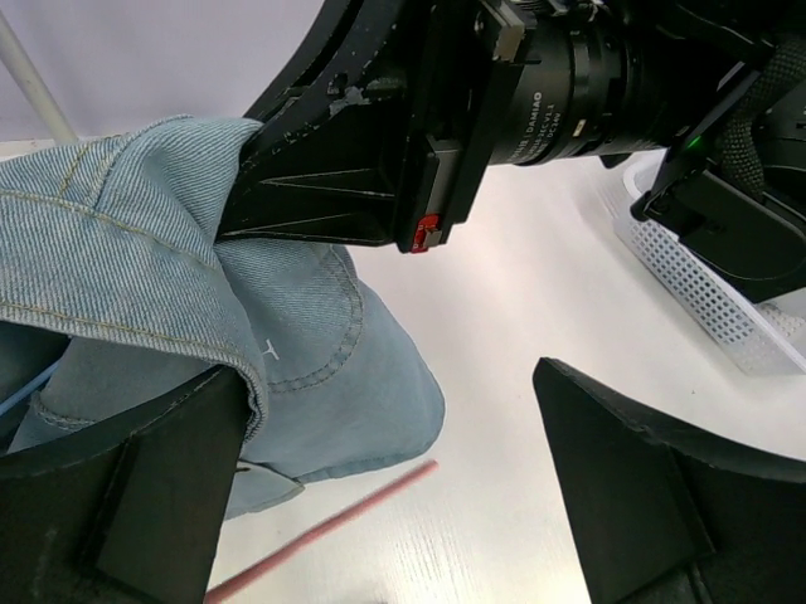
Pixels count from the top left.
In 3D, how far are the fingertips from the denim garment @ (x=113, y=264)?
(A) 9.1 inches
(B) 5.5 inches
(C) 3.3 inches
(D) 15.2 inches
C

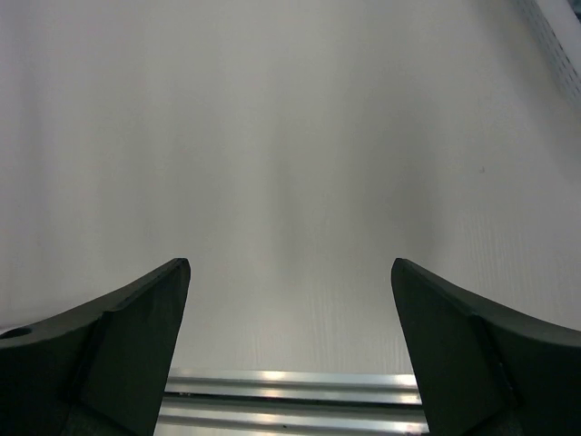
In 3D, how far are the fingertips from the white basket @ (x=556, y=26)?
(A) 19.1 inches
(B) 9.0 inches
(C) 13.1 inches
B

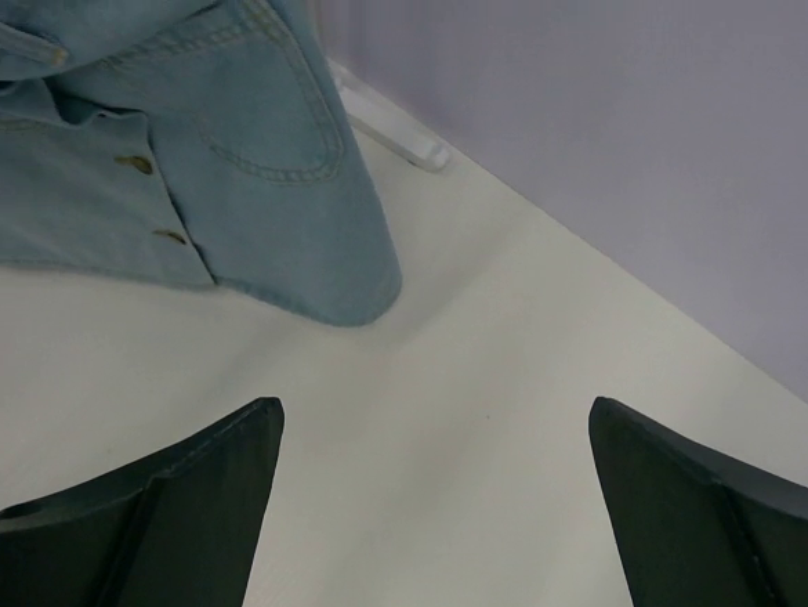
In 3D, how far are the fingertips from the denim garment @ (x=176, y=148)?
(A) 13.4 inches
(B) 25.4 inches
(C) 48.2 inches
A

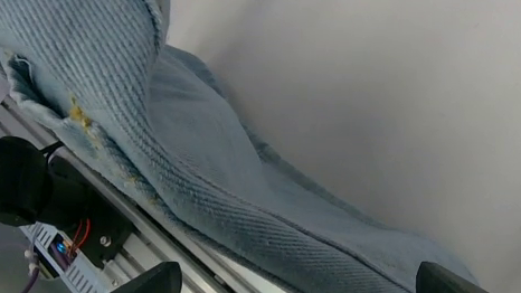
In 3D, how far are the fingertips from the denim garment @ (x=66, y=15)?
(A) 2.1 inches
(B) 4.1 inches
B

